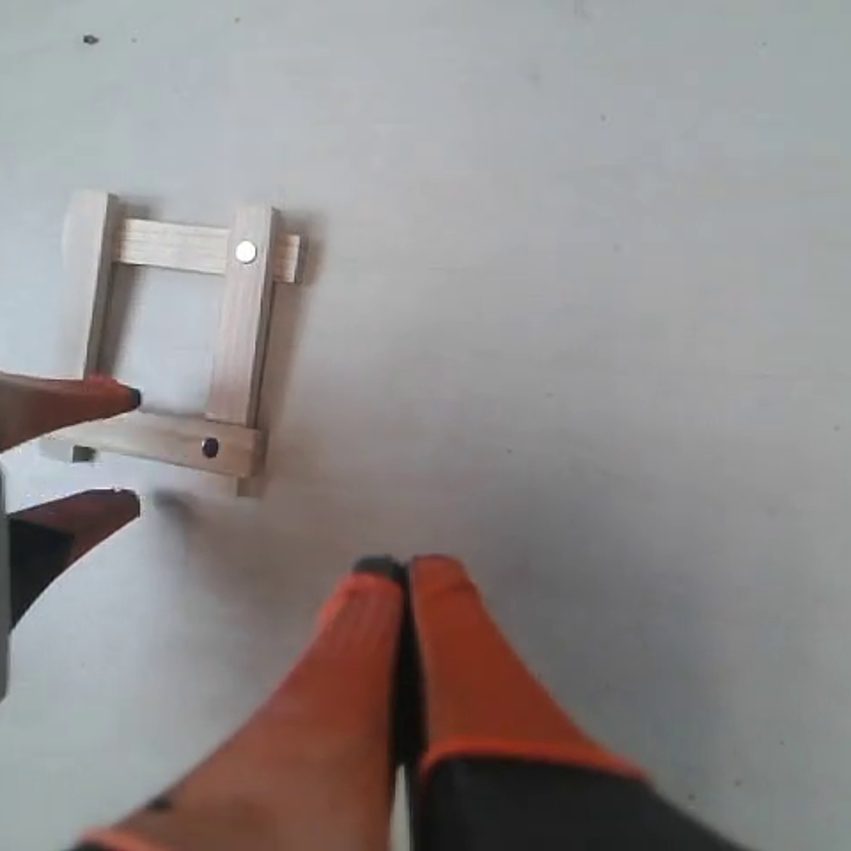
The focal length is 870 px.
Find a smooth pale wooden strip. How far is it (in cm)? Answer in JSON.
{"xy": [169, 438], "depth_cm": 33.7}
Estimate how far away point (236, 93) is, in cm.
35.1
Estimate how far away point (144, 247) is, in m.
0.350
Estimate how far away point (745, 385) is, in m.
0.276
